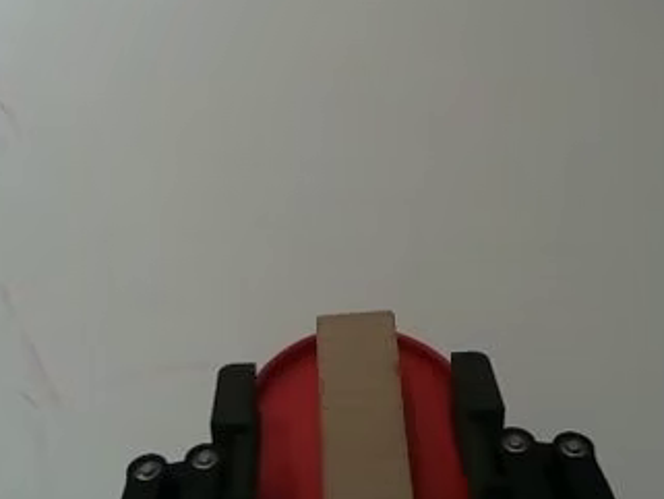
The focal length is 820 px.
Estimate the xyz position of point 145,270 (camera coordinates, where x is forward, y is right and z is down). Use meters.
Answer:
(0.245, -0.056, 0.006)

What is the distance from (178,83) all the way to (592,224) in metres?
0.147

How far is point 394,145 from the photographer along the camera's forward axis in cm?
27.3

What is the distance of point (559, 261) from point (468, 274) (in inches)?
1.15

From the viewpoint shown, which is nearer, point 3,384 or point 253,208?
point 3,384

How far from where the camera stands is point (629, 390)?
0.231m

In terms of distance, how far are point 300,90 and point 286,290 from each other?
0.257ft

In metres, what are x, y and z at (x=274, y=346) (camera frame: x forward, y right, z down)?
(0.235, -0.016, 0.027)

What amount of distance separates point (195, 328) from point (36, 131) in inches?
3.61

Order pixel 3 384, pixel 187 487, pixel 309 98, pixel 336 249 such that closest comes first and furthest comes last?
pixel 187 487 < pixel 3 384 < pixel 336 249 < pixel 309 98

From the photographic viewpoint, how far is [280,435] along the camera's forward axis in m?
0.177

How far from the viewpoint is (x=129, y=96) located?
0.913 feet

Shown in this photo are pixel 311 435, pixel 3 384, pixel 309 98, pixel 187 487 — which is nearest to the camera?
pixel 187 487

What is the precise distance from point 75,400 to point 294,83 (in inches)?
5.07

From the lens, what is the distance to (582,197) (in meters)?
0.265

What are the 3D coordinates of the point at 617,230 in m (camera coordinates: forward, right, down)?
(0.260, 0.091, -0.006)

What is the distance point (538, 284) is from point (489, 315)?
2.0cm

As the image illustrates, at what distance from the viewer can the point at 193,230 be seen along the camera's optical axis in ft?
0.830

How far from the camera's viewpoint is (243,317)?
0.784 feet

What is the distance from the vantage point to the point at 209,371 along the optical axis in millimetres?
230

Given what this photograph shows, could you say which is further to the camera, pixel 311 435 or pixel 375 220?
pixel 375 220

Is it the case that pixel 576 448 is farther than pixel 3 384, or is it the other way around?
pixel 3 384

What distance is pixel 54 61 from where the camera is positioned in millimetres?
285
